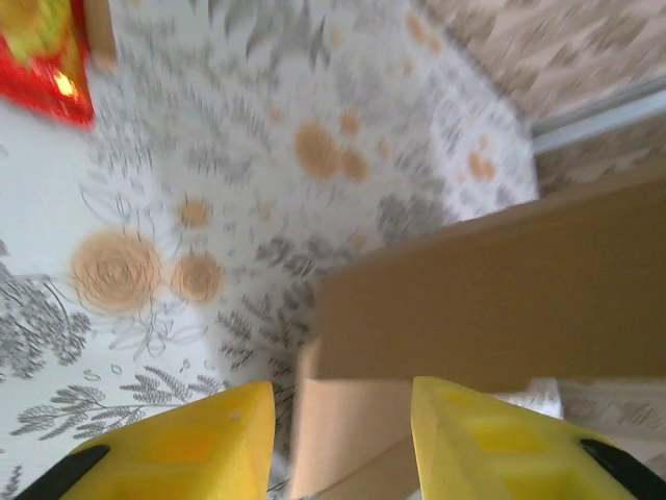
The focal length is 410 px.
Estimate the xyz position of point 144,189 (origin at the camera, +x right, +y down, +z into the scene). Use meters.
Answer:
(-0.104, -0.033, 0.217)

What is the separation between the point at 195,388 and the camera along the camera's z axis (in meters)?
0.216

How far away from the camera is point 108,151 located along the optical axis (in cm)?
20.8

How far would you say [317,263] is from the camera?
11.66 inches

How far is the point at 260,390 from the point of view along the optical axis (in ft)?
0.275

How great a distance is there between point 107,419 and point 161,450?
0.475 ft

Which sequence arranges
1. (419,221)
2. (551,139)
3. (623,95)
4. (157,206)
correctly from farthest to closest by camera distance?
1. (551,139)
2. (623,95)
3. (419,221)
4. (157,206)

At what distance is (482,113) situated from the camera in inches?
22.51

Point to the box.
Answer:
(489, 292)

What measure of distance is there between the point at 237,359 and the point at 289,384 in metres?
0.042

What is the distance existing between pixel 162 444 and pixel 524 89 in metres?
0.729

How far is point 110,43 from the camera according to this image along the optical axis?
19.9 cm

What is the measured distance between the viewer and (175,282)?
0.220m

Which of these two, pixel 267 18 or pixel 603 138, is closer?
pixel 267 18

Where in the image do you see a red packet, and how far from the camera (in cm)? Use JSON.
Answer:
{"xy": [36, 57], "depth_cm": 17.6}

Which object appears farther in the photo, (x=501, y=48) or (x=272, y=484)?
(x=501, y=48)

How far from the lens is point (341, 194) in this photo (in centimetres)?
32.9

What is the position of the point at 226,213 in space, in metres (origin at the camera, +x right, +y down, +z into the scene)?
(-0.068, -0.023, 0.250)

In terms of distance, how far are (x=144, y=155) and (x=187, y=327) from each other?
0.318 feet
